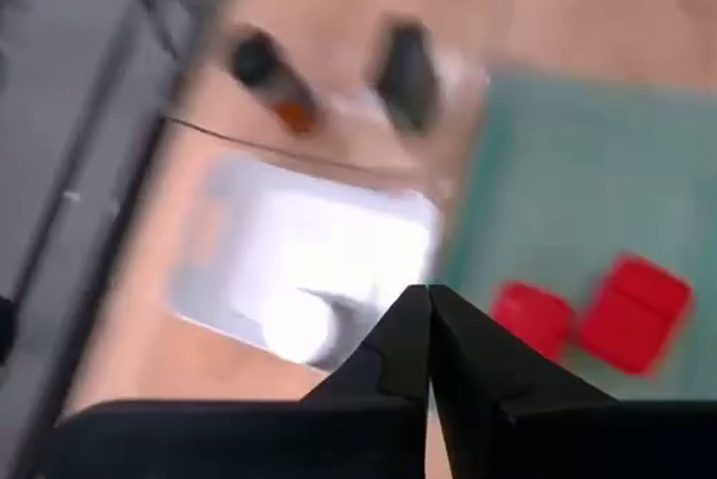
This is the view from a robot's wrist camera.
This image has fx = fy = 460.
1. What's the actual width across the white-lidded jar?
4.9 cm
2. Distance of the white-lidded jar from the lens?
29.2 cm
